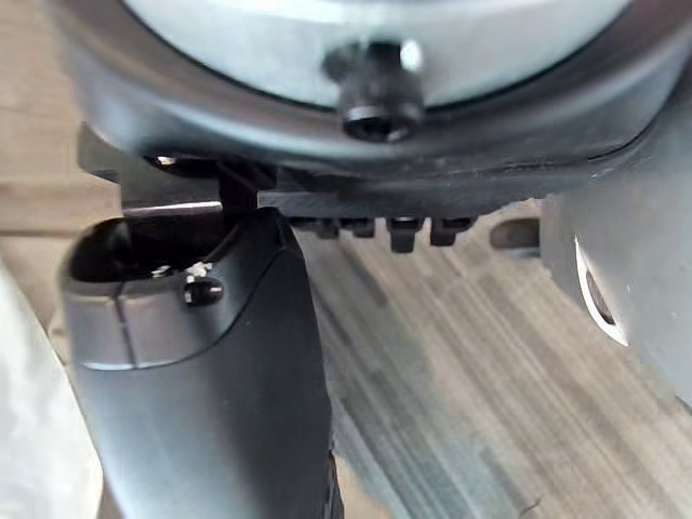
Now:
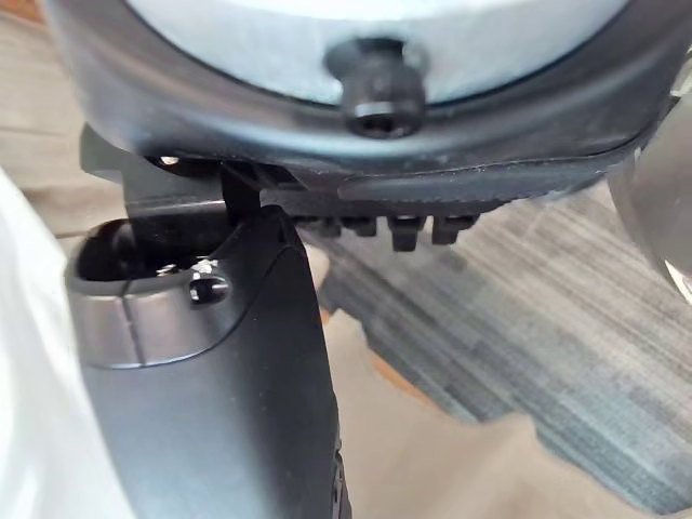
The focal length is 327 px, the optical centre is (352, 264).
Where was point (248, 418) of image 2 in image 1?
moved
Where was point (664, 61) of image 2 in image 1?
on the gripper
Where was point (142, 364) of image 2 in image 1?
moved
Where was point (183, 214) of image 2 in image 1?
on the gripper
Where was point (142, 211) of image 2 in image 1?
on the gripper
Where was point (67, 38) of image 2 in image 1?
on the gripper
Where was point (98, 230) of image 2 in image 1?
on the gripper
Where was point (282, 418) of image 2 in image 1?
on the gripper
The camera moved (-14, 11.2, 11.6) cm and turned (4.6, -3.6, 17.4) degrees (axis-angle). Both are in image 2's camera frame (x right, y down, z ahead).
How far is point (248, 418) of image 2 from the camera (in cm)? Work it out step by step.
Same point in image 1: it moved, so can't triangulate
Estimated depth ≈ 5.6 cm
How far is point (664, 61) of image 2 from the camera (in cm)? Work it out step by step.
Same point in image 1: it moves with the camera, so can't triangulate
Estimated depth ≈ 4.5 cm
